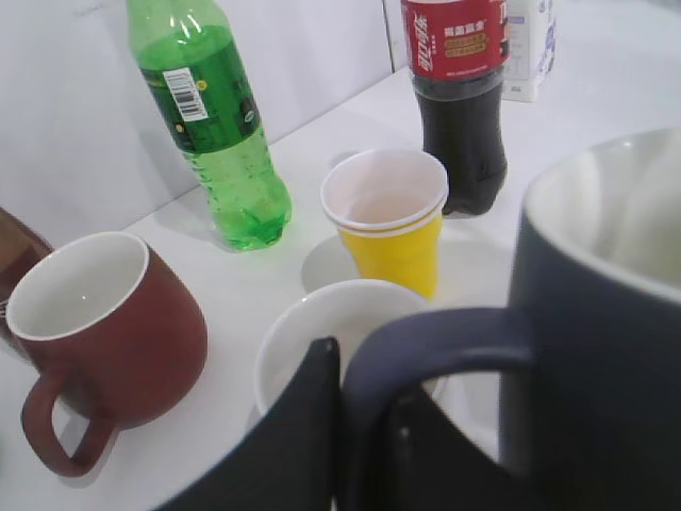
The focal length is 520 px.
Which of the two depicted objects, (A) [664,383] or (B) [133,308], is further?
(B) [133,308]

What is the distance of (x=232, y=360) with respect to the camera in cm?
33.2

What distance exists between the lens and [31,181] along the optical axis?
0.397 m

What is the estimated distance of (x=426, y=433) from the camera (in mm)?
79

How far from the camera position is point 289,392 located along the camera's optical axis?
92 millimetres

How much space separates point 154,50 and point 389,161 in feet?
0.494

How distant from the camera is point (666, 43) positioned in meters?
0.503

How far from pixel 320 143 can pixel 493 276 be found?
0.232 metres

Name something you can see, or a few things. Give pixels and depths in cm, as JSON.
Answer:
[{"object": "red-brown mug", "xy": [102, 342], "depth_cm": 26.3}, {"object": "green soda bottle", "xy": [212, 128], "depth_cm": 33.0}, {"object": "white mug", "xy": [293, 346], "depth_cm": 23.5}]

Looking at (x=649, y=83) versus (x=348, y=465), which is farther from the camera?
(x=649, y=83)

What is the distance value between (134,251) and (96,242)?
0.028 m

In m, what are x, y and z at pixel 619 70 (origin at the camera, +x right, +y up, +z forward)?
(0.256, 0.153, 0.484)

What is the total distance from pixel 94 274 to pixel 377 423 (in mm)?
272

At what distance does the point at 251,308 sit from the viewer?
361 mm

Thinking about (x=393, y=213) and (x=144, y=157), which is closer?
(x=393, y=213)

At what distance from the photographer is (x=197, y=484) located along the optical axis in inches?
2.62

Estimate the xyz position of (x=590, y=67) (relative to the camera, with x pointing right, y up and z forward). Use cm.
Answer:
(23.5, 16.0, 49.8)

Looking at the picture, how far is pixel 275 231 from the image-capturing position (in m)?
0.403
